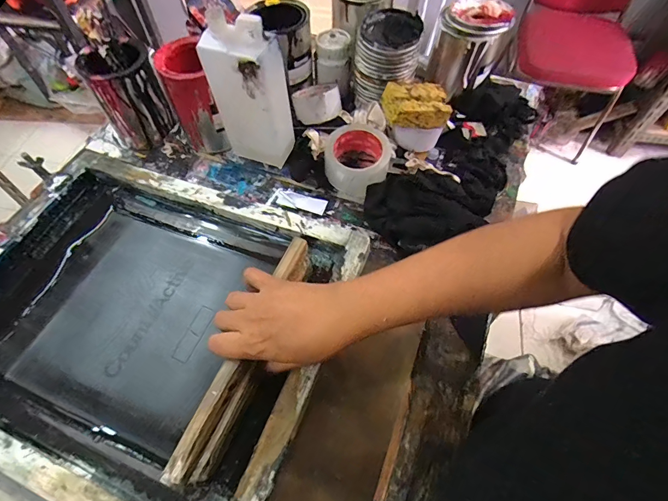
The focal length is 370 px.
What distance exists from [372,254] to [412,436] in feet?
0.802

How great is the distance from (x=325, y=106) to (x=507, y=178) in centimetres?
32.6

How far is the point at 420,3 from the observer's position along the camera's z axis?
1.915 m

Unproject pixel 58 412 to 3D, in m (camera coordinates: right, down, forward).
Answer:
(-0.329, 0.193, 0.424)

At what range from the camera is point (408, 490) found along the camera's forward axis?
398 millimetres

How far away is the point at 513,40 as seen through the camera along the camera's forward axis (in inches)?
64.63

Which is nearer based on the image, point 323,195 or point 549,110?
point 323,195

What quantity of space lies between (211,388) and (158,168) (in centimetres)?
45.5

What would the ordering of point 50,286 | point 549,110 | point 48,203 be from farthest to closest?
point 549,110 > point 48,203 > point 50,286

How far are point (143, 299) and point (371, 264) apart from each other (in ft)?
1.074

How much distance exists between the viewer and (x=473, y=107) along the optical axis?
2.209ft

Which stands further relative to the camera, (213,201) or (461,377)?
(213,201)

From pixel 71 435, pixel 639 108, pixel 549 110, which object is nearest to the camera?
pixel 71 435

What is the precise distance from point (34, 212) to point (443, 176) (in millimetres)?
631

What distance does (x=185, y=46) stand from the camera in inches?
22.10

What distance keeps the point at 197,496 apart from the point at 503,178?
617 mm

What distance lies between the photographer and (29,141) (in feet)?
6.028

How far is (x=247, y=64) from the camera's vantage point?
46.5cm

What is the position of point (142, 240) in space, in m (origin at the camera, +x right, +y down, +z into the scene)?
(-0.294, -0.016, 0.553)

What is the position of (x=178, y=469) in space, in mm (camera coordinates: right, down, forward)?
(-133, 187, 307)

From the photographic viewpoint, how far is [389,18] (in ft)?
1.997

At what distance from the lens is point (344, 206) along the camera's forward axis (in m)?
0.596

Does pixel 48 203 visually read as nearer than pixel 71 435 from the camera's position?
No
